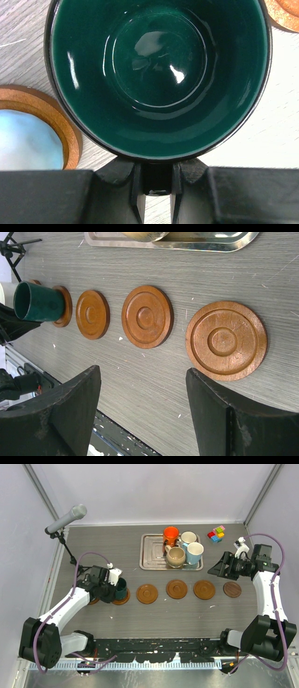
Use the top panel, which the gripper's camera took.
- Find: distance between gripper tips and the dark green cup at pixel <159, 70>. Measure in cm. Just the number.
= 5
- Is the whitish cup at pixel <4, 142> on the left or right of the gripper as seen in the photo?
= left
